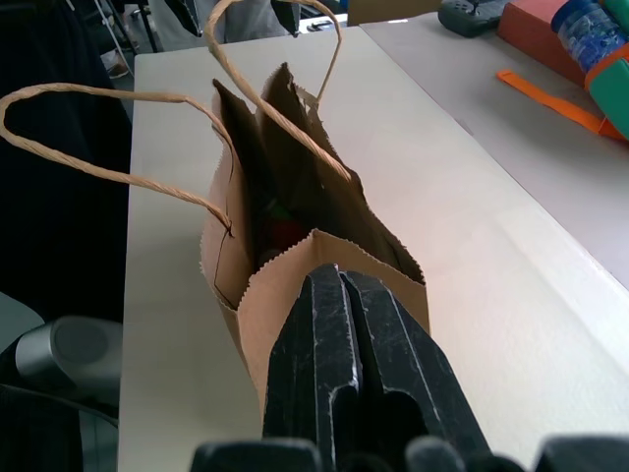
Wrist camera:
**Question:** Would you say the spot at x=136, y=403 is behind the spot at x=350, y=337, depth-wise, from the camera's view?
**Answer:** yes

**Question:** Estimate how far from the lens the spot at x=602, y=230 is. (in centimeters)
**Answer:** 33.0

**Question:** How far from the camera would you say the spot at x=21, y=345 is (centimeters)?
**Answer:** 41.3

**Question:** distance from camera to the spot at x=422, y=123 (centimeters)?
**Answer:** 46.4

**Question:** Work out how far the spot at x=369, y=262 is from the spot at x=350, y=337. (in centimeters)
**Answer:** 9.2

**Question:** I want to know how far the spot at x=513, y=205 is from the camera. (in centimeters)
**Answer:** 35.9

